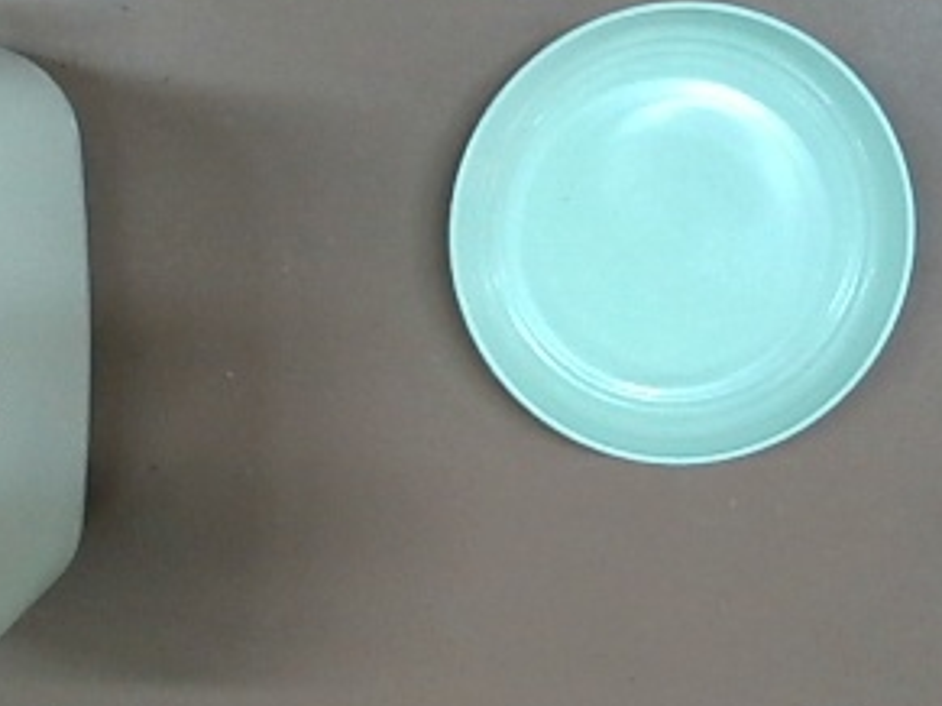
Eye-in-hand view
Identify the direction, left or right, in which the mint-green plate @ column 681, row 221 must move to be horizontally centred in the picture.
left

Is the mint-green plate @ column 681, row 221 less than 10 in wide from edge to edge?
yep

